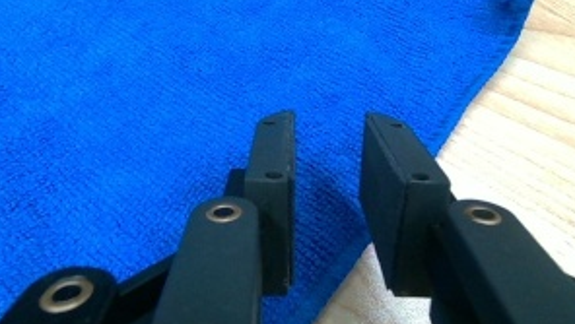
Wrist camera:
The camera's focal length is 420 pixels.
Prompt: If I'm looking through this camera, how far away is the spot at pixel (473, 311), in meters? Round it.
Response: 0.06 meters

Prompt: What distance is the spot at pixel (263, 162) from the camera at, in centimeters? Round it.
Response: 8 centimeters

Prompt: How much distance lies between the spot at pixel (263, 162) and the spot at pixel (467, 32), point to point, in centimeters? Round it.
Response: 11 centimeters

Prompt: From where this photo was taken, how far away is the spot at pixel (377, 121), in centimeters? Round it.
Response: 9 centimeters

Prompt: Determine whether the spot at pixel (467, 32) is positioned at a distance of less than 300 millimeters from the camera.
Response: yes

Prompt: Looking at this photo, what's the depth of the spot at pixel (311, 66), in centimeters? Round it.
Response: 13 centimeters

